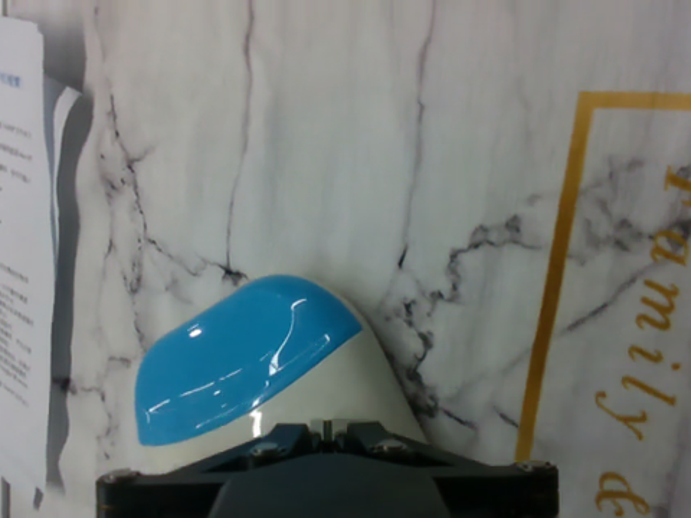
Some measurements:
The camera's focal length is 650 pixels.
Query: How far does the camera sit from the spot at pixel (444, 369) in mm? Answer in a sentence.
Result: The depth at the spot at pixel (444, 369) is 272 millimetres.
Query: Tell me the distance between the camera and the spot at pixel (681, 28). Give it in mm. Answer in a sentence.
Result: The distance between the lens and the spot at pixel (681, 28) is 206 millimetres.
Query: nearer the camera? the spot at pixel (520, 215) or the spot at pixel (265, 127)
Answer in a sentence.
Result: Checking the spot at pixel (520, 215) against the spot at pixel (265, 127), the one with less depth is the spot at pixel (520, 215).
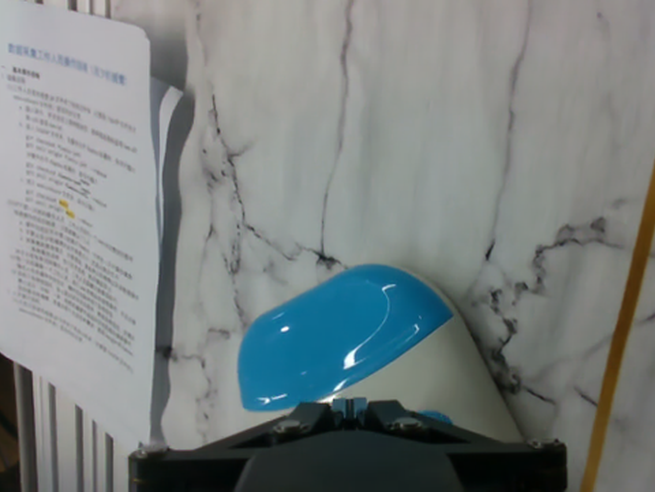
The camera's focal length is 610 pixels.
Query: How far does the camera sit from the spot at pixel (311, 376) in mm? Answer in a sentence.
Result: The depth at the spot at pixel (311, 376) is 316 millimetres.
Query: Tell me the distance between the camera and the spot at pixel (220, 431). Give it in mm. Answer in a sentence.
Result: The distance between the lens and the spot at pixel (220, 431) is 425 millimetres.
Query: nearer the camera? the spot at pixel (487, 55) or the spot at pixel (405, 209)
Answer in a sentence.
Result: Checking the spot at pixel (487, 55) against the spot at pixel (405, 209), the one with less depth is the spot at pixel (487, 55).
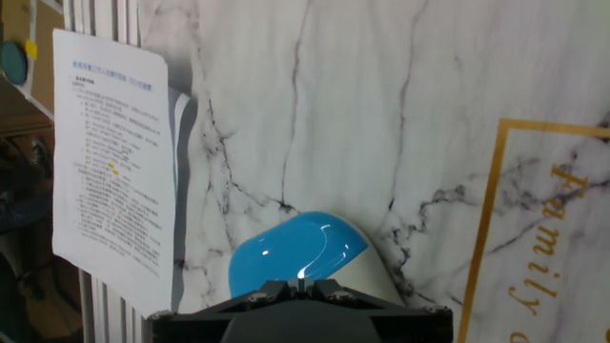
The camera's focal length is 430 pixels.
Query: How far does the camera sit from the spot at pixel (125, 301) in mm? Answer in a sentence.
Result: The depth at the spot at pixel (125, 301) is 546 millimetres.
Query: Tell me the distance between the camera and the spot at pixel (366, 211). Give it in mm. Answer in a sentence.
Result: The distance between the lens and the spot at pixel (366, 211) is 313 millimetres.
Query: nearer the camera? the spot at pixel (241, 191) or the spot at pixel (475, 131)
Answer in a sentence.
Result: Checking the spot at pixel (241, 191) against the spot at pixel (475, 131), the one with less depth is the spot at pixel (475, 131).
